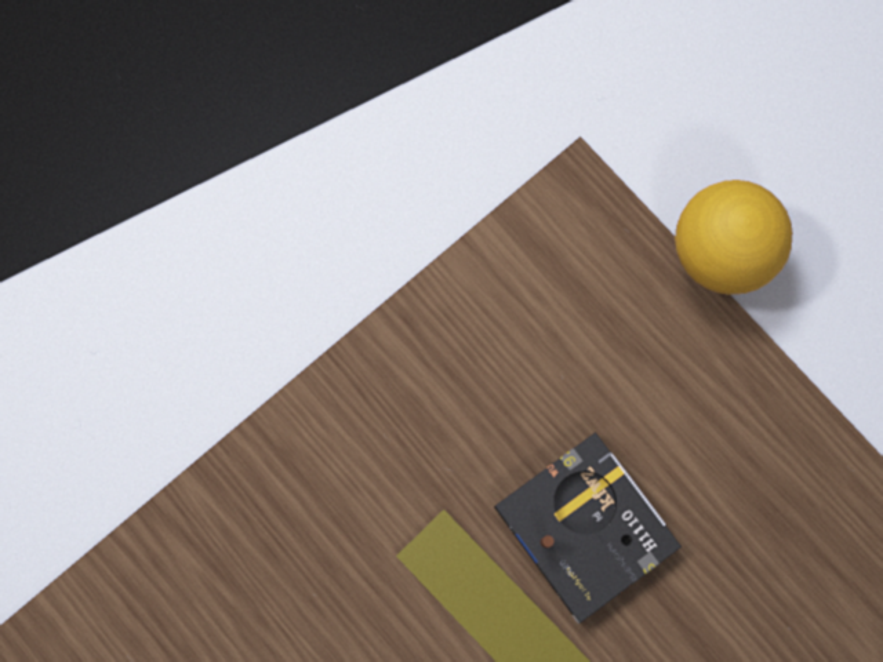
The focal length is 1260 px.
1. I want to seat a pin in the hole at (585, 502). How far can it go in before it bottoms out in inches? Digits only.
0.3
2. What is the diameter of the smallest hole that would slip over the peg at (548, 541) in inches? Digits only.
0.2
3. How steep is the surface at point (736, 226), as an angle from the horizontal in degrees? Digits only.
11
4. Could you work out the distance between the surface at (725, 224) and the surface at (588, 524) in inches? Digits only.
6.3
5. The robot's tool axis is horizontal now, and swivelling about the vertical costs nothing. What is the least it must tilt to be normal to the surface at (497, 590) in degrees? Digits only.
90
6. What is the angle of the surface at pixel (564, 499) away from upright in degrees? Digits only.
90
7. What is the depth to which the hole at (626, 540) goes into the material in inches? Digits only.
0.3
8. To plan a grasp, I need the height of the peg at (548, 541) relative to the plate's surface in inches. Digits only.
0.7
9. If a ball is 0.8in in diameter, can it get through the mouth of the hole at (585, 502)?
yes
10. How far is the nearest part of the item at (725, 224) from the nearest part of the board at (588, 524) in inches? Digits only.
3.5
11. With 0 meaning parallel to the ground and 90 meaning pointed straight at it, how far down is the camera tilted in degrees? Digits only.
78
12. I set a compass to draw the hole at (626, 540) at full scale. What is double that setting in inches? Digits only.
0.2
